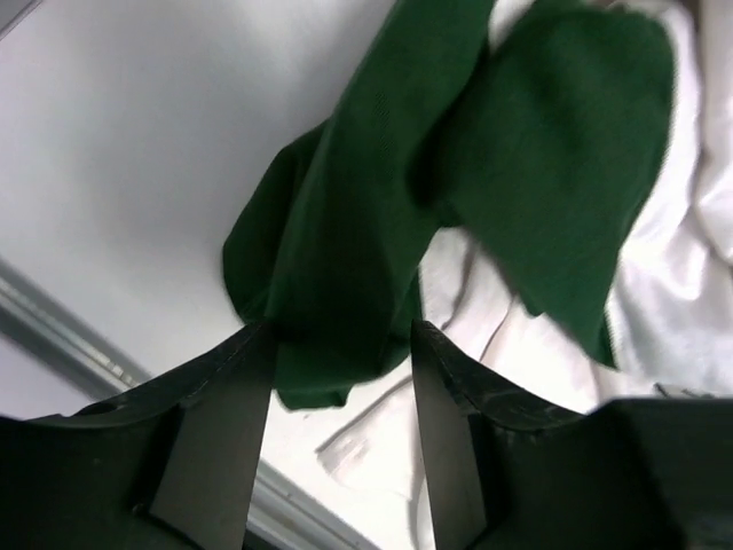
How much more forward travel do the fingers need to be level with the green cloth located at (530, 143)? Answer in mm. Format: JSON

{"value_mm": 26}

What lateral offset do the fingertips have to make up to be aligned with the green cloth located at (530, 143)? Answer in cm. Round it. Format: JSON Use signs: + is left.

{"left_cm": -5}

